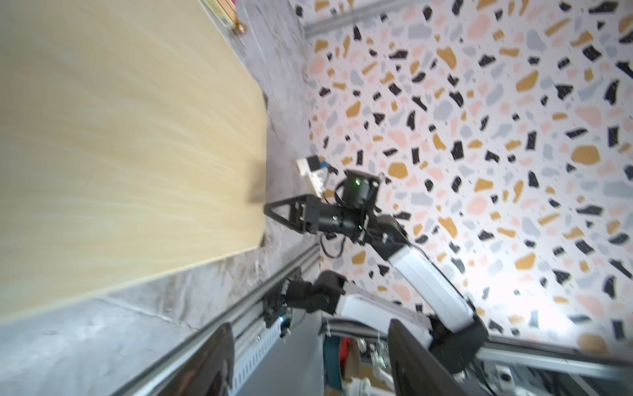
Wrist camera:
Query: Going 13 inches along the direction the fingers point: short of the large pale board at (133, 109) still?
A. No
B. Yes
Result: A. No
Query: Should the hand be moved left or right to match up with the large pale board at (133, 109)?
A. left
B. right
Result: A. left
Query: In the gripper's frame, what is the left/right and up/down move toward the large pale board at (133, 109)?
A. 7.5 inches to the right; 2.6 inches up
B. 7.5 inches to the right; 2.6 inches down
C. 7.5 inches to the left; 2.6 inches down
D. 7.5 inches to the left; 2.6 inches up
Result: D. 7.5 inches to the left; 2.6 inches up
